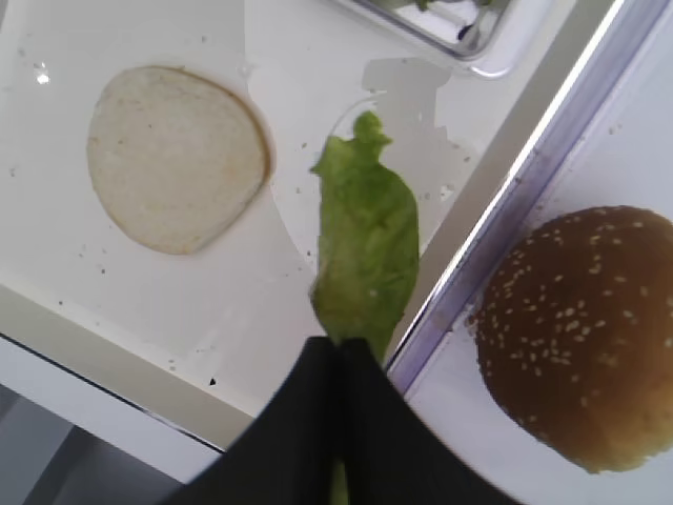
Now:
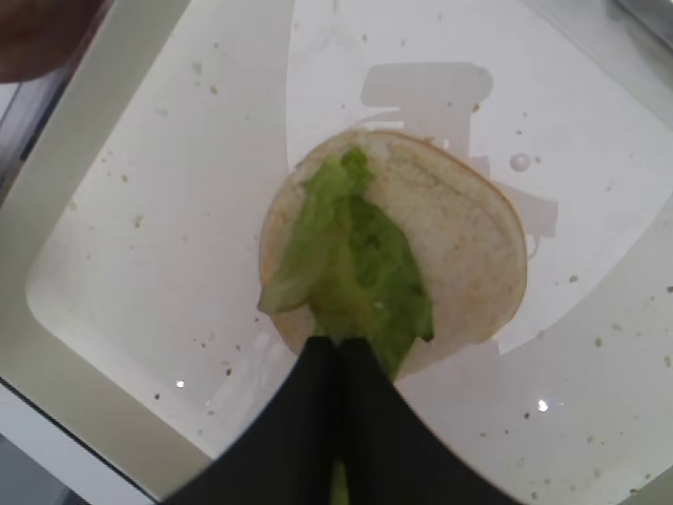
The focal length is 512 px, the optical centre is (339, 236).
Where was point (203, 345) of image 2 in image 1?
[80, 255]
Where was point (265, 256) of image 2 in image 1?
[93, 173]
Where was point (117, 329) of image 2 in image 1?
[20, 258]
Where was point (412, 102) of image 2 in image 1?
[162, 43]
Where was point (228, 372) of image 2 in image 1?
[103, 271]
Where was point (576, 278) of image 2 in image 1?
[306, 144]
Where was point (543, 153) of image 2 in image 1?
[254, 59]
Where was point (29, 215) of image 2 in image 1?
out of view
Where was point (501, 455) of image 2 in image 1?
[301, 286]
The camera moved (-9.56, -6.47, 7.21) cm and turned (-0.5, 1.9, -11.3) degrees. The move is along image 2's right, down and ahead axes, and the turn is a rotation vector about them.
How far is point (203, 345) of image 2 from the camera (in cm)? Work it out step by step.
Same point in image 1: (80, 255)
Lens distortion: small
With the camera's turn undone = (80, 255) rotated by (0.5, -1.9, 11.3) degrees = (60, 197)
Shift in y = 197 - 345 = -148 px
Pixels from centre = 197 - 236 = -39 px
Depth = (focal length * move down - pixels from centre * move ahead) / shift = (512 * (-6.47) - (-39) * 7.21) / (-148) = (-3312.64 - (-281.19)) / (-148) = -3031.45 / (-148) = 20.5 cm
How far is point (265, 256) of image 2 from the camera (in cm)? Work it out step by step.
Same point in image 1: (93, 173)
Lens distortion: small
With the camera's turn undone = (93, 173) rotated by (0.5, -1.9, 11.3) degrees = (89, 118)
Shift in x = 89 - 265 = -176 px
Pixels from centre = 89 - 339 = -250 px
Depth = (focal length * move right - pixels from centre * move ahead) / shift = (512 * (-9.56) - (-250) * 7.21) / (-176) = (-4894.72 - (-1802.5)) / (-176) = -3092.22 / (-176) = 17.6 cm
